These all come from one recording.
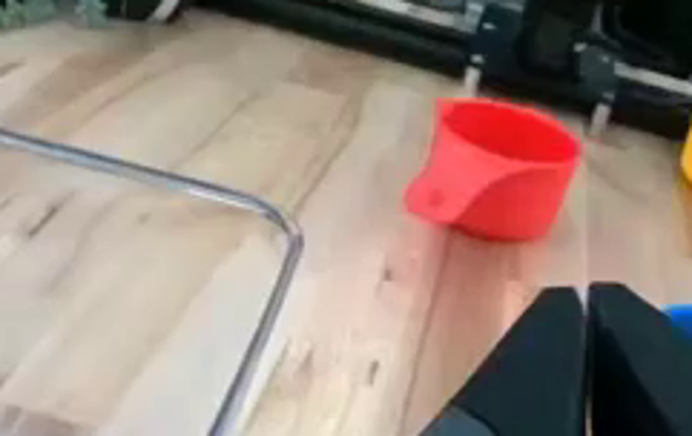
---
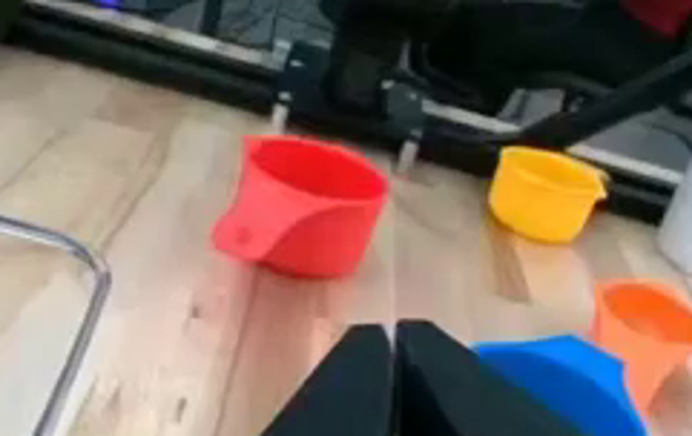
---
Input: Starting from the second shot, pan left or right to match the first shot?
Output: left
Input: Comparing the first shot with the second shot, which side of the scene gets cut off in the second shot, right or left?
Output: left
